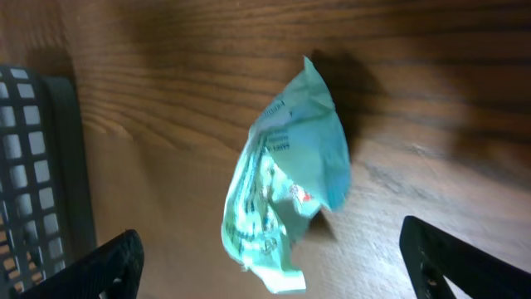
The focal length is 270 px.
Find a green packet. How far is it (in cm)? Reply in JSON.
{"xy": [292, 173], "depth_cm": 10.7}
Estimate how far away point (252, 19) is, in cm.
16.6
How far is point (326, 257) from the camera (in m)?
0.17
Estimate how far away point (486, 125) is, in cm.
10.8
